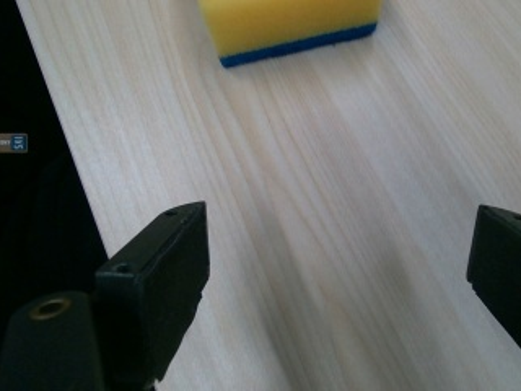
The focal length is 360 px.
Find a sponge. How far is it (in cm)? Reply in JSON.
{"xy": [290, 26], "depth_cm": 13.7}
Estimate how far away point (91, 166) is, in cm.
14.3
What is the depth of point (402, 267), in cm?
13.3
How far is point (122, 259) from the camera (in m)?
0.066
